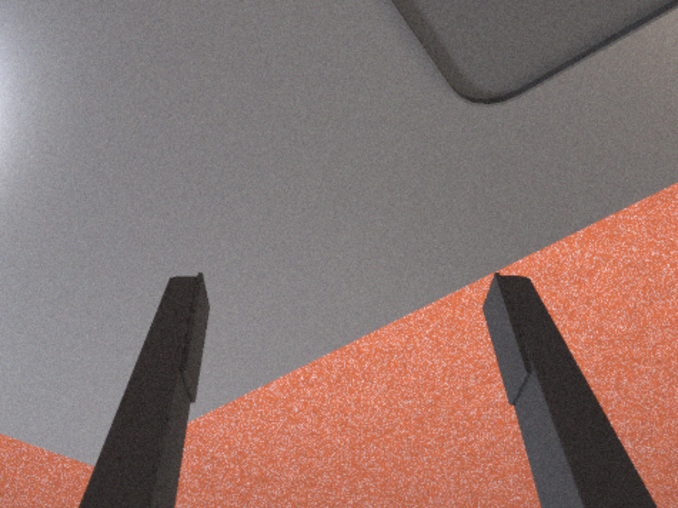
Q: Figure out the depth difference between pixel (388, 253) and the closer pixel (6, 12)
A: 20.5cm
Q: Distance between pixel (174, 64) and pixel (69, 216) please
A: 20.5cm
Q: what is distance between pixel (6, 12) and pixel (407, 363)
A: 224.9cm
